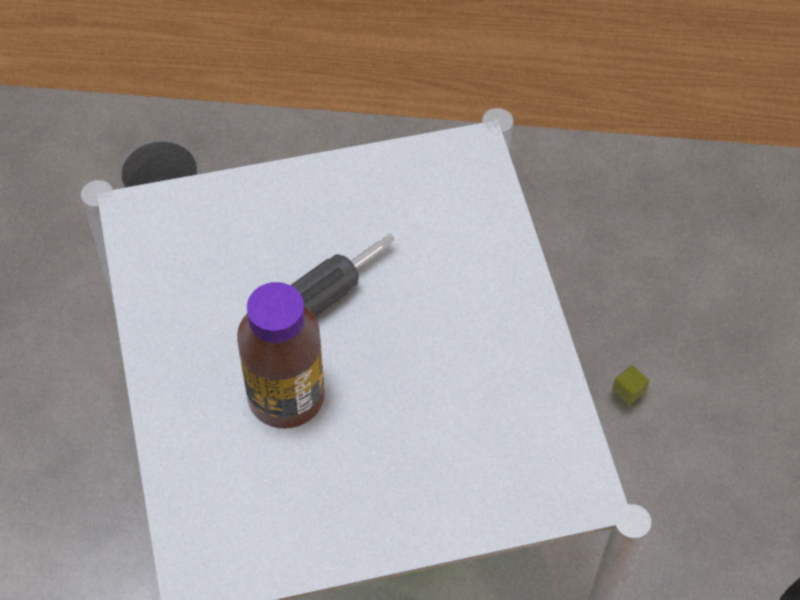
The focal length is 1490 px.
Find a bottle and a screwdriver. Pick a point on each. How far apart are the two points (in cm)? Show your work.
Bottle: pixel (281, 357), depth ≈ 79.4 cm
Screwdriver: pixel (334, 277), depth ≈ 88.4 cm
Offset in the image plane ≈ 5.0 cm
Depth offset = 88.4 − 79.4 = 9.0 cm
Straight-line distance = √(offset in the image plane² + depth offset²) = √(5.0² + 9.0²) = 10.3 cm
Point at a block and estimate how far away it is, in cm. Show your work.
Pixel: (630, 385)
Opposite edges: (619, 396), (641, 373)
Size in pixels = √((641 − 619)² + (396 − 373)²) = 32 px
True size ≈ 2.5 cm
Depth = focal length × true size / size in pixels = 1490 × 2.5 / 32 = 116.4 cm
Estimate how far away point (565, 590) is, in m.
1.103
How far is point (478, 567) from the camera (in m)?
1.106
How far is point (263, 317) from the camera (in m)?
0.781
